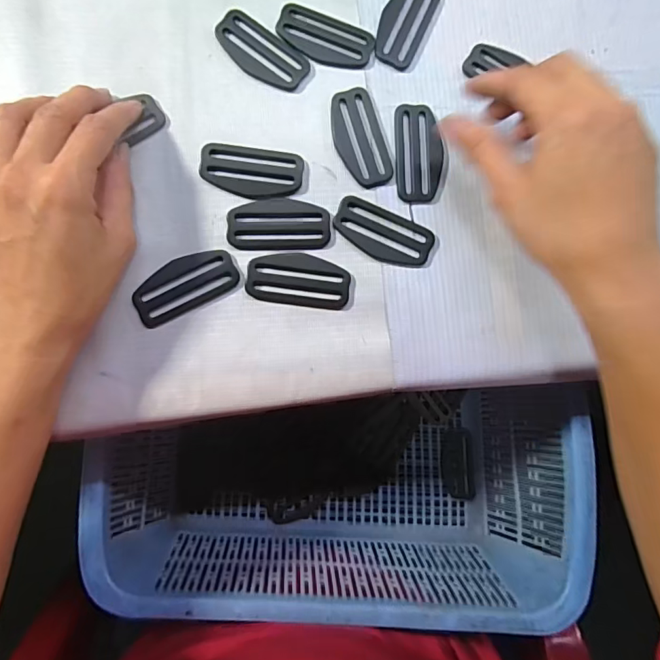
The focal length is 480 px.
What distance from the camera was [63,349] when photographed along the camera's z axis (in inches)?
8.94

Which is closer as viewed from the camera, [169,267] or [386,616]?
[169,267]

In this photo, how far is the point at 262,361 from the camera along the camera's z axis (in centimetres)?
27.7

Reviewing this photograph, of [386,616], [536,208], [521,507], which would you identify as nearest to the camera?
[536,208]

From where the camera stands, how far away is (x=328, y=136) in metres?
0.281

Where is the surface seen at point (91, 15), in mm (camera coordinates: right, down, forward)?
(-144, -190, 266)

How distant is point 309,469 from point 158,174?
0.975ft

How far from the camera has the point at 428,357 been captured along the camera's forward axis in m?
0.289

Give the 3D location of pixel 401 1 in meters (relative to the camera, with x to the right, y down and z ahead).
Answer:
(0.045, -0.205, 0.286)

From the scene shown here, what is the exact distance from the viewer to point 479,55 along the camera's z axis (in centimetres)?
28.9

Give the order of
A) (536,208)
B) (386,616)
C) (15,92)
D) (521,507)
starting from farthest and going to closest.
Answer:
(521,507), (386,616), (15,92), (536,208)

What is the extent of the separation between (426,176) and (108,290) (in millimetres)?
192

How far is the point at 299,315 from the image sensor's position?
0.912 feet

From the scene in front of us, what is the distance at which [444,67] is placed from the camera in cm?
29.1

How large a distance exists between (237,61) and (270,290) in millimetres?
139

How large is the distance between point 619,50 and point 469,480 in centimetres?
35.8

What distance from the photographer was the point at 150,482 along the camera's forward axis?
1.313 feet

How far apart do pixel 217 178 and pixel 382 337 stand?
5.28 inches

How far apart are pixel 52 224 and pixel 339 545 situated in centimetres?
34.6

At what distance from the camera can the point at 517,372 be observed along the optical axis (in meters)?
0.299

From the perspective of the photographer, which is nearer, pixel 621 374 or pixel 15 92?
pixel 621 374

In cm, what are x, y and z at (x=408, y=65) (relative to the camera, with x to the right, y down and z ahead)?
(4.8, -16.3, 28.7)

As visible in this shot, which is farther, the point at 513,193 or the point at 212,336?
the point at 212,336
